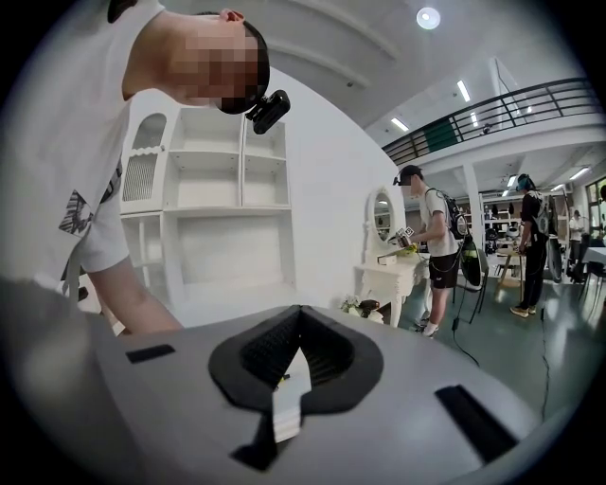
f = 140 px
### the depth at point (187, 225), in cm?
~77.6 centimeters

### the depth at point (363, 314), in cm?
~100.5 centimeters

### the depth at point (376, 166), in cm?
~158.8 centimeters

